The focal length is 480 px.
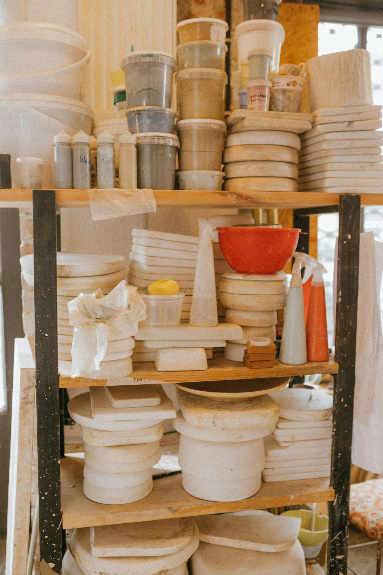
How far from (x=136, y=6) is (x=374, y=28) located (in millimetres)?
1731

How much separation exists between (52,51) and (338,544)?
1989mm

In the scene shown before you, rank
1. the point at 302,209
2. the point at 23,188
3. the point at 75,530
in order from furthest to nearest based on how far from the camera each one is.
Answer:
1. the point at 302,209
2. the point at 75,530
3. the point at 23,188

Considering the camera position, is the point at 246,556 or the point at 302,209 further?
the point at 302,209

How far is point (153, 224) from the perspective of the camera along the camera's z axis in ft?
7.51

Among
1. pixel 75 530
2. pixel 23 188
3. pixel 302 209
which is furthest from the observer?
pixel 302 209

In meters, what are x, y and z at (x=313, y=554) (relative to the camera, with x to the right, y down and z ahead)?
(0.57, 1.24, 2.24)

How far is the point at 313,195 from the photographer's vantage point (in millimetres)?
1614

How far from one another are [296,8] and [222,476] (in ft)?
7.98

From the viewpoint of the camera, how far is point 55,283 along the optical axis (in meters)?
1.47

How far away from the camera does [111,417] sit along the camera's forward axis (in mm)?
1590

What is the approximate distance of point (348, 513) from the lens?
1.77 m

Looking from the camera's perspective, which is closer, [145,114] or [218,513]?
[145,114]

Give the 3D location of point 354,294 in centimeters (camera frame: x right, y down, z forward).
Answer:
(57, 2, 168)

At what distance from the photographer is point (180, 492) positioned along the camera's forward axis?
172 centimetres

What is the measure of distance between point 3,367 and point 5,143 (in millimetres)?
1387

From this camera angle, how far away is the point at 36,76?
1564 mm

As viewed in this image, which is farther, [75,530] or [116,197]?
[75,530]

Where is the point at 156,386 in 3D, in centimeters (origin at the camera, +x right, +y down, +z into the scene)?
(-14, 38, 186)

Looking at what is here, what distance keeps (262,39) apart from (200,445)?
4.79 feet

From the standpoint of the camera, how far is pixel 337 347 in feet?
5.59

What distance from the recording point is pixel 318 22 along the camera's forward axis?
2.66 meters

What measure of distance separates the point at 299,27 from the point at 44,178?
185 centimetres
